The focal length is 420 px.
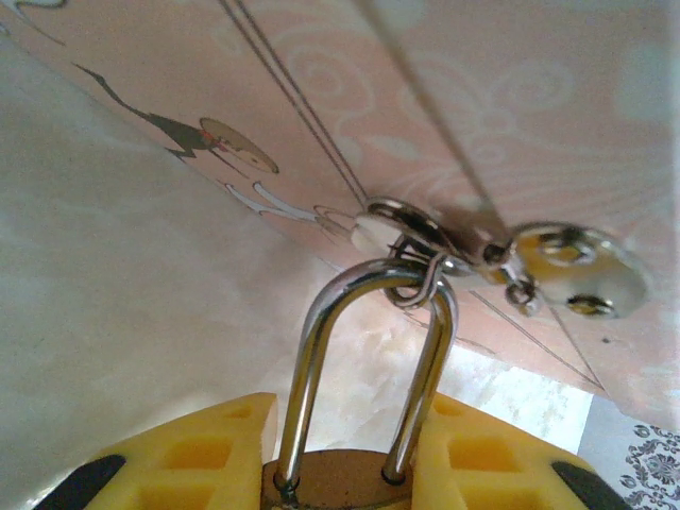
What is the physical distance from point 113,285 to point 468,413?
0.243 feet

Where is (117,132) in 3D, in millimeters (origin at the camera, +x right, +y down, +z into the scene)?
(-41, -24, 79)

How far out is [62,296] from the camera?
0.078 meters

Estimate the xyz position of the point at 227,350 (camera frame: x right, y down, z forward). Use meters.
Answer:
(-0.027, 0.023, 0.106)

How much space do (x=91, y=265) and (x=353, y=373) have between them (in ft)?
0.304

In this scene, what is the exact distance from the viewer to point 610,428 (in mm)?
500

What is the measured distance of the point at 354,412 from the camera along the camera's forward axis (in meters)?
0.150

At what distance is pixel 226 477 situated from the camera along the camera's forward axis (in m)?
0.058

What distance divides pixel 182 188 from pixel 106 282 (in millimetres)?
25

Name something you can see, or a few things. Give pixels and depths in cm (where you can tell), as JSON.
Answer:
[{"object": "hasp", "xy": [404, 223], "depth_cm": 5.5}, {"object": "tin", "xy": [510, 96]}, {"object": "padlock", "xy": [340, 483], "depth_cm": 7.6}]

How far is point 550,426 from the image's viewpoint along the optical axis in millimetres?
352

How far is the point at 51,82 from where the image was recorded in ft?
0.231

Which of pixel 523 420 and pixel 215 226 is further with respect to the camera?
pixel 523 420

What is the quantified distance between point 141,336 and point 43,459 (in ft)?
0.094

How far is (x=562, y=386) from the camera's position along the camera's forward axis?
35.7 cm

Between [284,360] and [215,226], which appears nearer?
[215,226]

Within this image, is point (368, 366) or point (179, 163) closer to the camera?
point (179, 163)

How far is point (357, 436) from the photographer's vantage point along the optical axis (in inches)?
6.06
